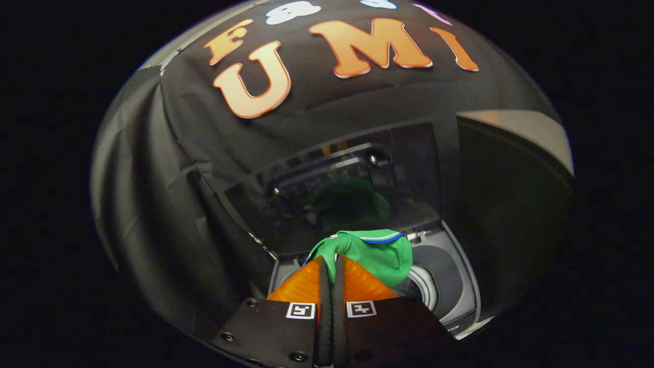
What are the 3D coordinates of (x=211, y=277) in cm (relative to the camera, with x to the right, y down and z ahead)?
(-48.7, 42.4, 42.0)

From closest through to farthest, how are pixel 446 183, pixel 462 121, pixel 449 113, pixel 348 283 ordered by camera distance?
pixel 348 283, pixel 462 121, pixel 449 113, pixel 446 183

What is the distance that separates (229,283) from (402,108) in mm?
1064

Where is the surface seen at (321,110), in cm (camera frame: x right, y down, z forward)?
(-3.5, -29.2, 49.6)

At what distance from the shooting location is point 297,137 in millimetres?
554

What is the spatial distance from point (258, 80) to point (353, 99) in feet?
1.176

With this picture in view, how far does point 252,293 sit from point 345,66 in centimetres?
120.6

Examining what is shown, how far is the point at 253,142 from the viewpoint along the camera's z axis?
570 millimetres

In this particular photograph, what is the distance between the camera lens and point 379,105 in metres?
0.473

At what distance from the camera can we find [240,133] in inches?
21.54

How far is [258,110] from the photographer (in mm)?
496

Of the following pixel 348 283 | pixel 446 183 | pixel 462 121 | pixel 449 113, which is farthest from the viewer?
pixel 446 183

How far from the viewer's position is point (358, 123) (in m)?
0.515

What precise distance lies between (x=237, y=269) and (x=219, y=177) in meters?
0.517

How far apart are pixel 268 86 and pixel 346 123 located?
1.063 ft

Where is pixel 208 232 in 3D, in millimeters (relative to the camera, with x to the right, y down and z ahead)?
(-522, 224, 524)

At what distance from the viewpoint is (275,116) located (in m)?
0.511

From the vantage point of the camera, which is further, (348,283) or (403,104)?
(403,104)

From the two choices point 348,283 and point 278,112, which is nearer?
point 348,283

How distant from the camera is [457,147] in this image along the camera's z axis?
1.685 ft

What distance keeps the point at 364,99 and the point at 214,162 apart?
0.662 meters

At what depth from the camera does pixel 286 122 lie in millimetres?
525
